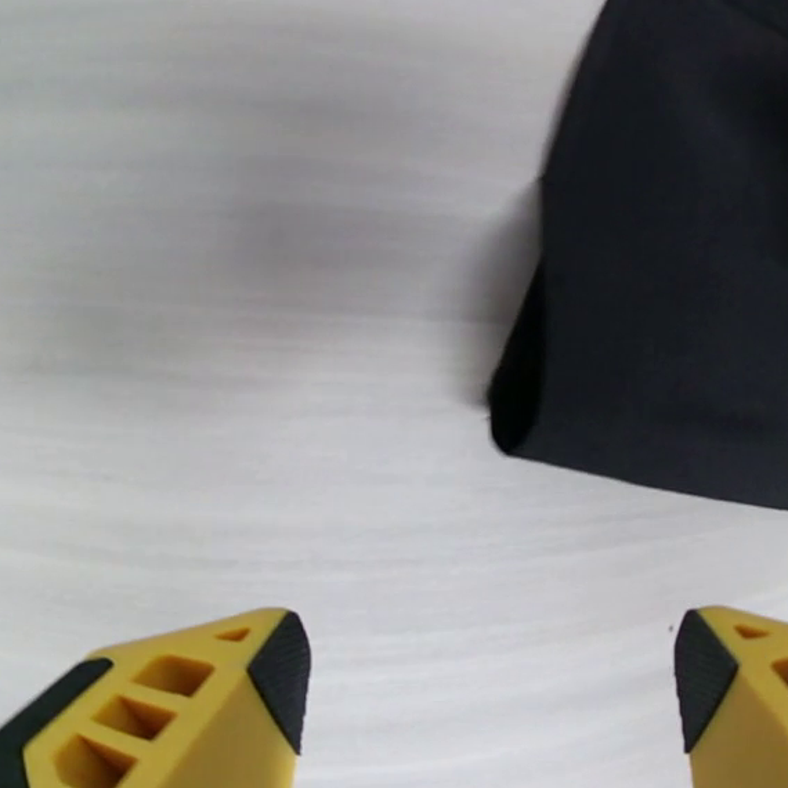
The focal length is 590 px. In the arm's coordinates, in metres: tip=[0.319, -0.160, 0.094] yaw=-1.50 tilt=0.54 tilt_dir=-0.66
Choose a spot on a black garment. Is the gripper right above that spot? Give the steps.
Black garment: at (748, 102)
Where the gripper would land: (370, 509)
Gap right in the picture ≈ 0.156 m
Gap up in the picture ≈ 0.153 m
Picture right, in the arm's axes = (cos(yaw), sin(yaw)) = (cos(-1.50), sin(-1.50)) = (0.071, -0.997)
Picture up, in the arm's axes = (-sin(yaw), cos(yaw)) = (0.997, 0.071)
Move = gap right · picture right + gap up · picture up = 0.156 · (0.071, -0.997) + 0.153 · (0.997, 0.071) = (0.164, -0.145) m
Target = tip + move = (0.319, -0.160) + (0.164, -0.145) = (0.483, -0.305) m
Distance to move = √(0.164² + (-0.145)²) = 0.219 m
Lined up (within 0.02 m)? 0.219 ≥ 0.02, so no
